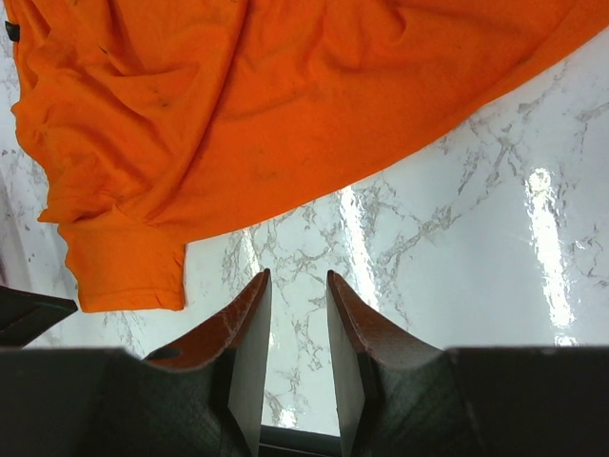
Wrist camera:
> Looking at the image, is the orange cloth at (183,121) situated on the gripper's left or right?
left
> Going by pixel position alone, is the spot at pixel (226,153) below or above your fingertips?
above
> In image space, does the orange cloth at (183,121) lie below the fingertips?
no
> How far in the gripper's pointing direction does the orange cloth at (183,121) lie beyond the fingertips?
around 176 millimeters
